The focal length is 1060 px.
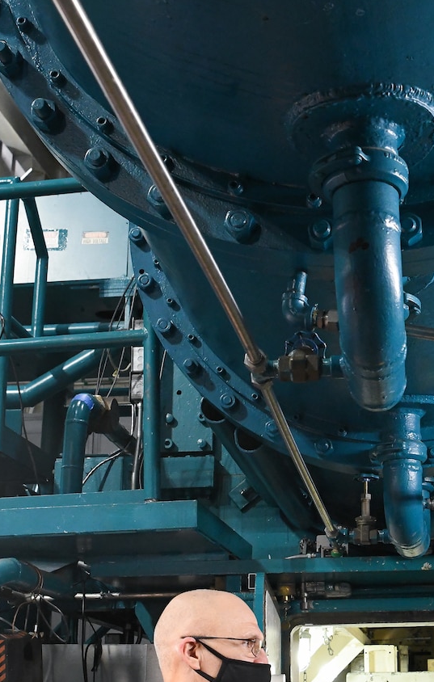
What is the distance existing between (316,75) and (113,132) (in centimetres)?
49

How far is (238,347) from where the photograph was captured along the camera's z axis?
8.37 feet

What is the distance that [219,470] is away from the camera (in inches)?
174

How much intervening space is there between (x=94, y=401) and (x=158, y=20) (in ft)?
12.9

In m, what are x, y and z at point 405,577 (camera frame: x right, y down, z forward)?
(0.80, 1.01, 4.38)

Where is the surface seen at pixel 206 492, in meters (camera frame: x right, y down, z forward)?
(-0.04, 0.64, 4.43)

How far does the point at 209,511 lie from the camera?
13.0ft

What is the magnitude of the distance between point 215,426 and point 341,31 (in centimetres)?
221

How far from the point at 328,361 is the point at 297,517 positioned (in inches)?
83.1

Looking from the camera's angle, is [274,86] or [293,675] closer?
[274,86]

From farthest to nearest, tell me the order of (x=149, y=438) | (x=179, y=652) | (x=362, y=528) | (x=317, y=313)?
(x=149, y=438), (x=362, y=528), (x=179, y=652), (x=317, y=313)

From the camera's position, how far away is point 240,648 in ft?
8.45

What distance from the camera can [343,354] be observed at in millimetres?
1706

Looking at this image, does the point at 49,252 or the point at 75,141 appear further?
the point at 49,252

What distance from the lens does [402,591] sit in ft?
15.3

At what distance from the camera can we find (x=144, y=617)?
4781 millimetres

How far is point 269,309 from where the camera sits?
206 cm

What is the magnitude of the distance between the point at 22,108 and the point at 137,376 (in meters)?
3.77

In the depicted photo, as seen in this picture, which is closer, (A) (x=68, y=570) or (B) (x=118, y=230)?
(A) (x=68, y=570)

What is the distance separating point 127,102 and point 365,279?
0.52 meters

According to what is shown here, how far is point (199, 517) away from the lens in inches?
147

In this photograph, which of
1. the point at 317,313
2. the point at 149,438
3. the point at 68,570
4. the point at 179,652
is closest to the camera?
the point at 317,313

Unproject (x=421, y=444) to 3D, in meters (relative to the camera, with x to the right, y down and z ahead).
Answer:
(0.50, 0.25, 2.53)
